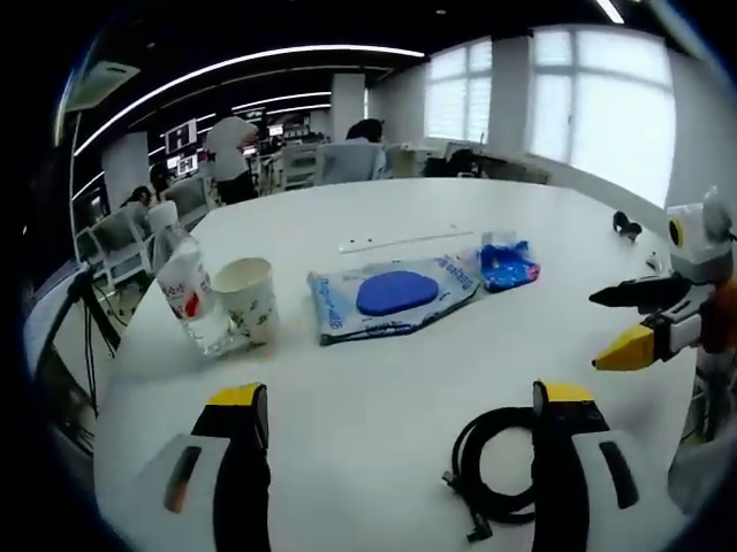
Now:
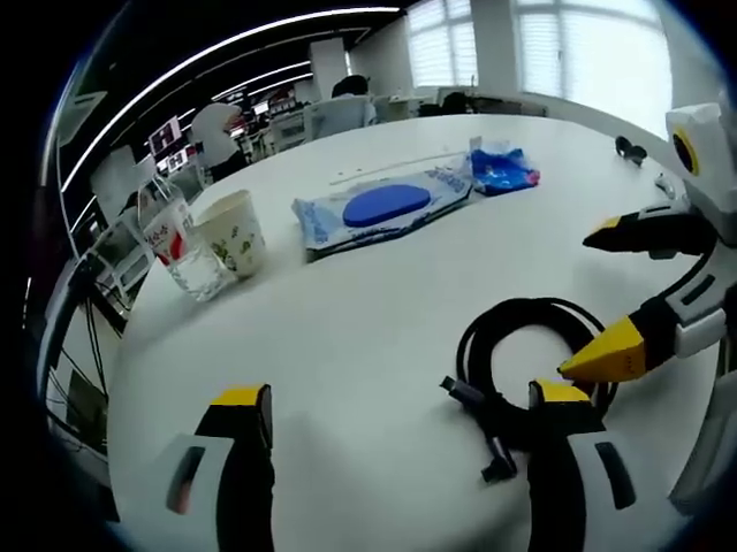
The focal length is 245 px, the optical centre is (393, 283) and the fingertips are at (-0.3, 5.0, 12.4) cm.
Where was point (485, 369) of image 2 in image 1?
[475, 465]
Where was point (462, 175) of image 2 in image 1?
[470, 271]
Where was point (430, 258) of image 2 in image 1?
[436, 360]
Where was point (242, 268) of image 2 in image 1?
[255, 336]
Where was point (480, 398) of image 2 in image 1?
[468, 482]
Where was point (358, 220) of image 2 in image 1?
[371, 309]
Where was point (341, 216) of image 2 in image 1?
[355, 302]
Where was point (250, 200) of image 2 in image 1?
[271, 277]
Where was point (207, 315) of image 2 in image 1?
[216, 375]
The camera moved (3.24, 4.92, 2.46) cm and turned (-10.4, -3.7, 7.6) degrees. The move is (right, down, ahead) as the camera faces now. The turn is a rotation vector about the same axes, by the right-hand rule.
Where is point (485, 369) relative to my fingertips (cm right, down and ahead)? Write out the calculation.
Match in image 1: (475, 465)
Lens distortion: too large to triangulate
Depth by eye: about 13.1 cm
Right of the camera: about 5.4 cm
Down from the camera: about 5.1 cm
From the fingertips = (right, down, depth) - fingertips = (5.4, 5.1, 13.1) - (-0.3, 5.0, 12.4) = (5.7, 0.1, 0.7) cm
If I closed now, would that point be between the fingertips? no
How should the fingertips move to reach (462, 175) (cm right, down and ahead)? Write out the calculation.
Match in image 1: (470, 271)
Lens distortion: too large to triangulate
Depth by eye: about 28.2 cm
Right of the camera: about 8.8 cm
Down from the camera: about -13.9 cm
From the fingertips = (right, down, depth) - fingertips = (8.8, -13.9, 28.2) - (-0.3, 5.0, 12.4) = (9.1, -18.9, 15.8) cm
If I closed now, would that point be between the fingertips? no
